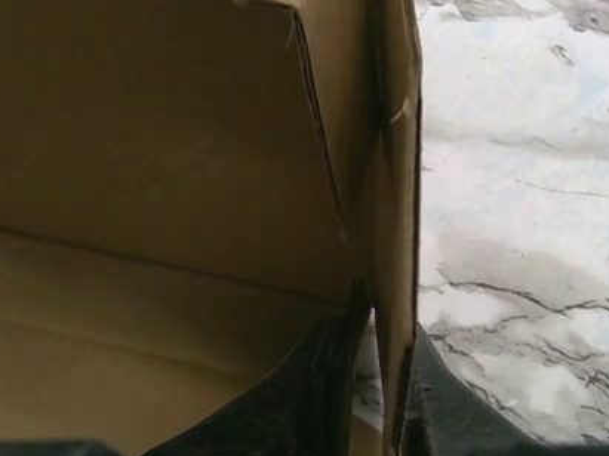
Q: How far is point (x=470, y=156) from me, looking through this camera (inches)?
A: 9.0 in.
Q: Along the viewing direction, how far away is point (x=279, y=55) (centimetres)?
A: 10.4 cm.
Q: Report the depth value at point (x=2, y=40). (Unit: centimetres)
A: 12.2 cm.
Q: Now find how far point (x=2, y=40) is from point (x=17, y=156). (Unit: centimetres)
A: 4.1 cm.
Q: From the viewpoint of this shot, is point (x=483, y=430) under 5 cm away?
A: No.
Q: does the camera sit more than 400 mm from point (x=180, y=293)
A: No.
